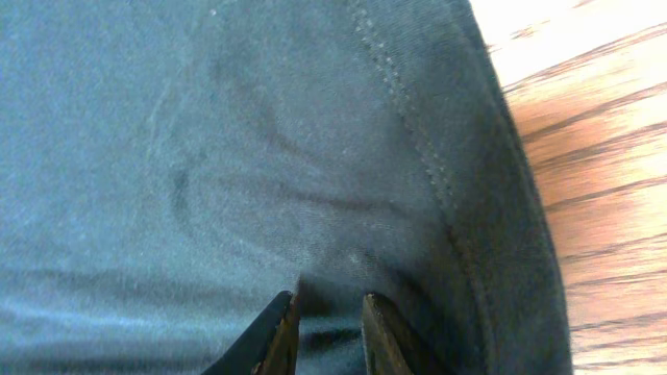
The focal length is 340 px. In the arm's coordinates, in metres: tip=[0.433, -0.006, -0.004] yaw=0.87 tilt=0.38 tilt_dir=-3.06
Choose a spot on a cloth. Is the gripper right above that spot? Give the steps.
Cloth: at (255, 144)
Spot straight below the gripper: (329, 310)
Offset right in the picture ≈ -0.022 m
Offset up in the picture ≈ 0.045 m
Picture right, in the arm's axes = (cos(yaw), sin(yaw)) = (cos(0.87), sin(0.87)) = (0.645, 0.764)
Picture up, in the arm's axes = (-sin(yaw), cos(yaw)) = (-0.764, 0.645)
Move = offset right × picture right + offset up × picture up = -0.022 × (0.645, 0.764) + 0.045 × (-0.764, 0.645) = (-0.049, 0.012) m
Goal = tip + move = (0.433, -0.006) + (-0.049, 0.012) = (0.384, 0.006) m
Distance to move = √((-0.049)² + 0.012²) = 0.050 m
Lined up (within 0.02 m)? 0.050 ≥ 0.02, so no
